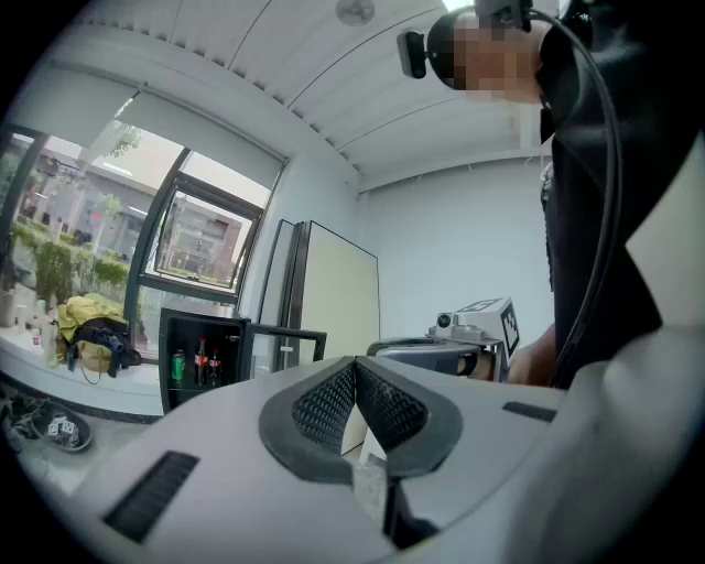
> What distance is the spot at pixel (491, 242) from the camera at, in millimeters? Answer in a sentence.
Relative to the camera, the spot at pixel (491, 242) sits at a depth of 1126 millimeters.
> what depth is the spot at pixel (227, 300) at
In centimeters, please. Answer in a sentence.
Along the camera's viewing axis, the spot at pixel (227, 300) is 124.2 centimeters out.
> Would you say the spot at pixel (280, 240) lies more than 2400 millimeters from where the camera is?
No
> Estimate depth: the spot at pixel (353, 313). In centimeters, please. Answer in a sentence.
The camera sees the spot at pixel (353, 313) at a depth of 133.4 centimeters.
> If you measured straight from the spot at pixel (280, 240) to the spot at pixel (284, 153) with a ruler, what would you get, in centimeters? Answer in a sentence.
The distance separating the spot at pixel (280, 240) and the spot at pixel (284, 153) is roughly 103.4 centimeters.
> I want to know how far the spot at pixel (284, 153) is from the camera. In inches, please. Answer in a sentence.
The range from the camera to the spot at pixel (284, 153) is 56.6 inches.
